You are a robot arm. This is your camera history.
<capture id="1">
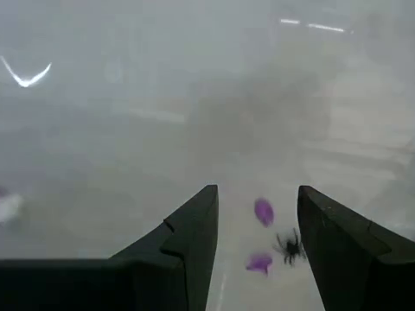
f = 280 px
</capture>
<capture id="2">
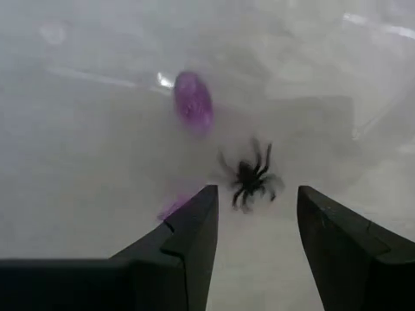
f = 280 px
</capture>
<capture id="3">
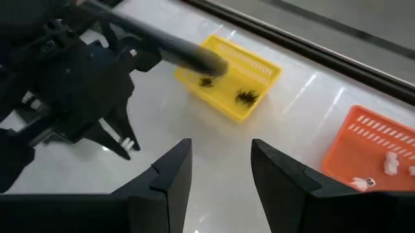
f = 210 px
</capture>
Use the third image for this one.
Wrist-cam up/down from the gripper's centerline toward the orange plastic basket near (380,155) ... down
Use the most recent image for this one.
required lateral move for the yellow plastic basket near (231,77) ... right
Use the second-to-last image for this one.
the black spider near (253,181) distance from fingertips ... 28 mm
